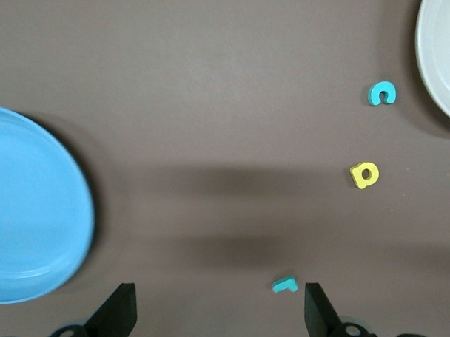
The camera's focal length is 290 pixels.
Question: Is the blue plate near (46, 207) sitting left or right of the fingertips?
Answer: left

Question: By how much should the gripper move forward to bring its tips level with the blue plate near (46, 207)? Report lengths in inches.
Answer: 4.9

Question: As the gripper's camera sees it, which way, up or down, to aim at the blue plate near (46, 207)?
Answer: up

